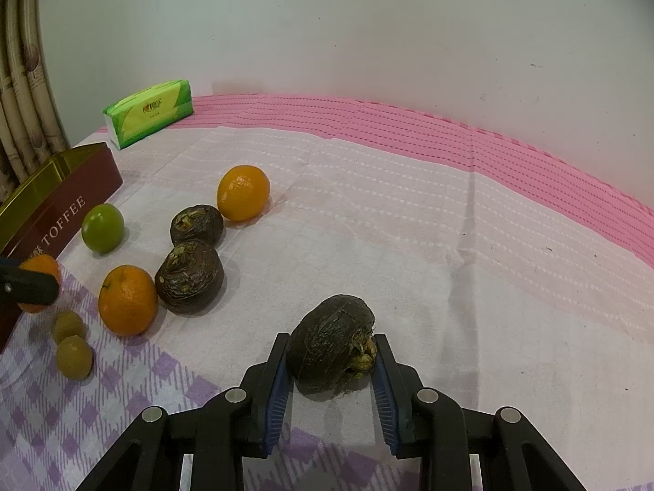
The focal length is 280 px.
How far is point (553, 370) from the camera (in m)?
0.11
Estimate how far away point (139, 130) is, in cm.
31.1
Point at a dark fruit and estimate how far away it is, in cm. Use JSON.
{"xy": [332, 350], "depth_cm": 9.6}
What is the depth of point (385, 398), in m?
0.08
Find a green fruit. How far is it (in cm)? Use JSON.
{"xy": [102, 229], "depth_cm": 15.5}
